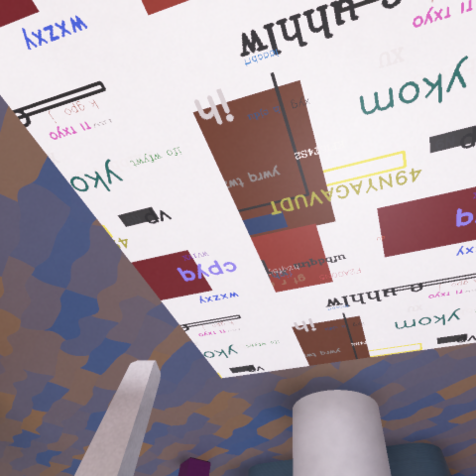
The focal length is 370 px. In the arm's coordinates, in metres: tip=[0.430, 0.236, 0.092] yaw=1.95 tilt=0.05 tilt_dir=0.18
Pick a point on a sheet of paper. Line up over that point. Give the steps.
Sheet of paper: pixel (272, 158)
Going straight down, the gripper lands at: (307, 175)
Gap right in the picture ≈ -0.017 m
Gap up in the picture ≈ 0.010 m
Picture right, in the arm's axes = (cos(yaw), sin(yaw)) = (cos(1.95), sin(1.95)) = (-0.370, 0.929)
Picture up, in the arm's axes = (-sin(yaw), cos(yaw)) = (-0.929, -0.370)
Move = gap right * picture right + gap up * picture up = -0.017 * (-0.370, 0.929) + 0.010 * (-0.929, -0.370) = (-0.003, -0.019) m
Goal = tip + move = (0.430, 0.236) + (-0.003, -0.019) = (0.427, 0.217) m
Distance to move = sqrt((-0.003)^2 + (-0.019)^2) = 0.019 m
Lined up already (within 0.02 m)? 0.019 < 0.02, so yes
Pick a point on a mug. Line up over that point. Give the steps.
Mug: pixel (338, 435)
Going straight down, the gripper lands at: (307, 175)
Gap right in the picture ≈ 0.029 m
Gap up in the picture ≈ -0.221 m
Picture right, in the arm's axes = (cos(yaw), sin(yaw)) = (cos(1.95), sin(1.95)) = (-0.370, 0.929)
Picture up, in the arm's axes = (-sin(yaw), cos(yaw)) = (-0.929, -0.370)
Move = gap right * picture right + gap up * picture up = 0.029 * (-0.370, 0.929) + (-0.221) * (-0.929, -0.370) = (0.195, 0.109) m
Goal = tip + move = (0.430, 0.236) + (0.195, 0.109) = (0.625, 0.345) m
Distance to move = sqrt(0.195^2 + 0.109^2) = 0.223 m
Lined up already (within 0.02 m)? 0.223 >= 0.02, so no
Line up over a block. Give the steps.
Block: pixel (194, 467)
Going straight down, the gripper lands at: (307, 175)
Gap right in the picture ≈ -0.125 m
Gap up in the picture ≈ -0.393 m
Picture right, in the arm's axes = (cos(yaw), sin(yaw)) = (cos(1.95), sin(1.95)) = (-0.370, 0.929)
Picture up, in the arm's axes = (-sin(yaw), cos(yaw)) = (-0.929, -0.370)
Move = gap right * picture right + gap up * picture up = -0.125 * (-0.370, 0.929) + (-0.393) * (-0.929, -0.370) = (0.411, 0.029) m
Goal = tip + move = (0.430, 0.236) + (0.411, 0.029) = (0.841, 0.265) m
Distance to move = sqrt(0.411^2 + 0.029^2) = 0.412 m
Lined up already (within 0.02 m)? 0.412 >= 0.02, so no
